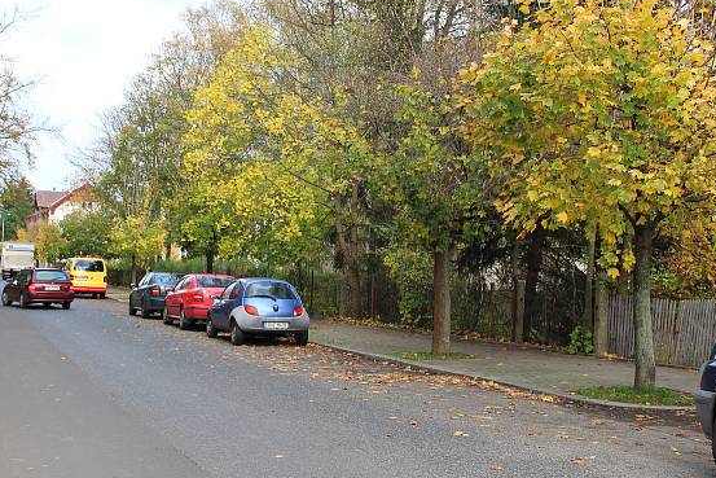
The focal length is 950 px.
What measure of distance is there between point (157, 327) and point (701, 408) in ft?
68.4

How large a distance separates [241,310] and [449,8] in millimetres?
10029

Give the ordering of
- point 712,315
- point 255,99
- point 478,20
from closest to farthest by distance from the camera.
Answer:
point 712,315, point 478,20, point 255,99

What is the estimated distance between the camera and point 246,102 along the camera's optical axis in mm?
30938

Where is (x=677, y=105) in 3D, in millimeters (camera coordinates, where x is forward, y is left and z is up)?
(11100, -3669, 1535)

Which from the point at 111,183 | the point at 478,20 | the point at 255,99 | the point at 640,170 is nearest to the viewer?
the point at 640,170

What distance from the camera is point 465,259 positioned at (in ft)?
70.4

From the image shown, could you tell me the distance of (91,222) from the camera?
65.3 meters

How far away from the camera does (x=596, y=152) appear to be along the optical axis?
11.0 metres

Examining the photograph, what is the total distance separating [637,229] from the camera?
12847 mm

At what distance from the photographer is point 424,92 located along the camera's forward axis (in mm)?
16430

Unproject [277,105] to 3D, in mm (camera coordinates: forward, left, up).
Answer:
(29189, 2479, 4118)

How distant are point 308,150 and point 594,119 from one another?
597 inches

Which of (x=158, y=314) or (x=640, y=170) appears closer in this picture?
(x=640, y=170)

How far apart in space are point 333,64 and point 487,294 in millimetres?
8033

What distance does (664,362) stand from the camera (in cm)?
1730

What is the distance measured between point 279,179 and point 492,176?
1487 centimetres

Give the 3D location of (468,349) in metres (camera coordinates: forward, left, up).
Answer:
(19.93, -2.28, -2.28)

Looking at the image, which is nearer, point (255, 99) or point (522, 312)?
point (522, 312)

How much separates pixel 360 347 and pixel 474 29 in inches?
294

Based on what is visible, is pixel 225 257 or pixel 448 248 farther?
pixel 225 257

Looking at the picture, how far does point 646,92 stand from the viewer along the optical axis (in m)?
11.1

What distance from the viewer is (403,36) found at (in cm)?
2485
